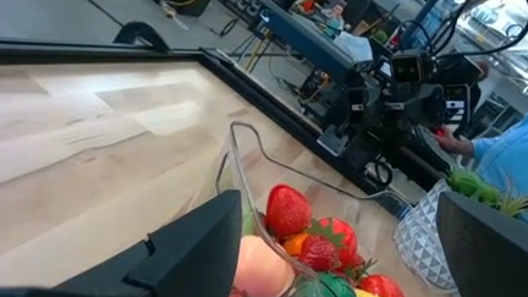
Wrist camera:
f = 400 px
the red strawberry at pixel column 290, row 209 lateral side: left
